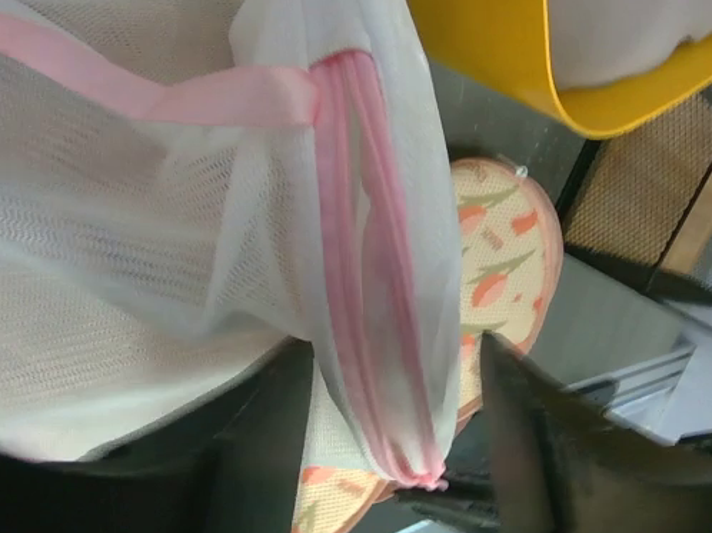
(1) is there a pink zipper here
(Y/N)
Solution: Y
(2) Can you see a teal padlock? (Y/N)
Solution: N
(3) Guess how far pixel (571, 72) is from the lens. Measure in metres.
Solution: Somewhere near 0.242 m.
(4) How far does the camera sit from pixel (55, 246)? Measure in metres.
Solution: The camera is 0.172 m from pixel (55, 246).
